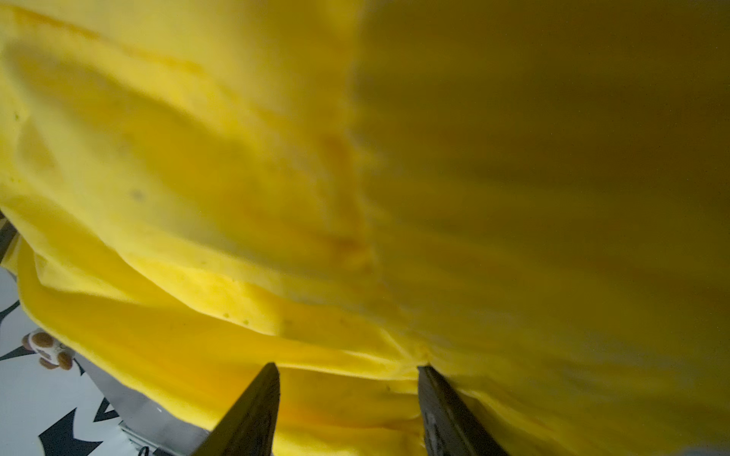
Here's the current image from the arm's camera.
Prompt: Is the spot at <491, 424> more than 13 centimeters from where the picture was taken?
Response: no

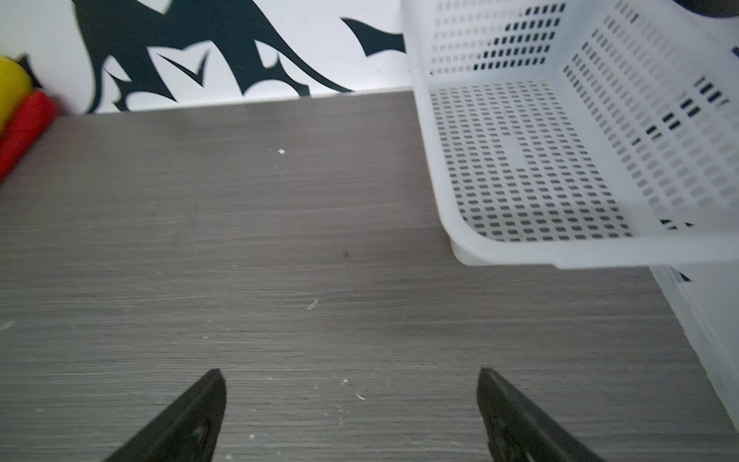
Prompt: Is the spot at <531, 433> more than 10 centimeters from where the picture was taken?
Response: no

